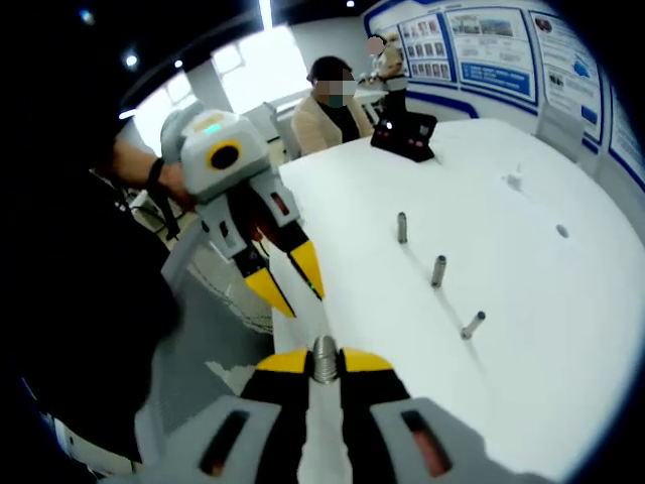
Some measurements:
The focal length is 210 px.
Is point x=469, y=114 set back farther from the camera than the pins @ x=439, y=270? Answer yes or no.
yes
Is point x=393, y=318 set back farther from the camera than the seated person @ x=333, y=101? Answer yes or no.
no
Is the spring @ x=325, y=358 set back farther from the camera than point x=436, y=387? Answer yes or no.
no
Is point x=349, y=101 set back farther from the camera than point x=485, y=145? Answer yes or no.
yes
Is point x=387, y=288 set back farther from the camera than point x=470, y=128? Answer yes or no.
no
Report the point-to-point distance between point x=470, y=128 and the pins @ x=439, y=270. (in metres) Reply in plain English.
Roughly 0.785 m in a straight line.
